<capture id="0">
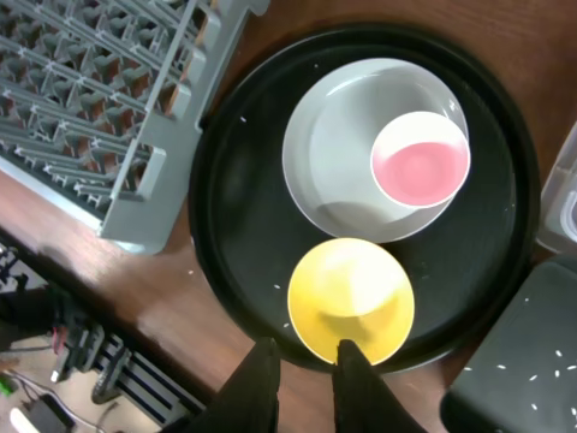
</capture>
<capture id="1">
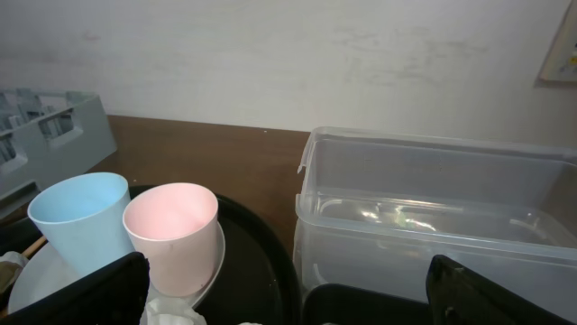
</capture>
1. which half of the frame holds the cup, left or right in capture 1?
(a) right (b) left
(b) left
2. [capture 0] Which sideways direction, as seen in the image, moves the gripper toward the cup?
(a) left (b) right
(b) right
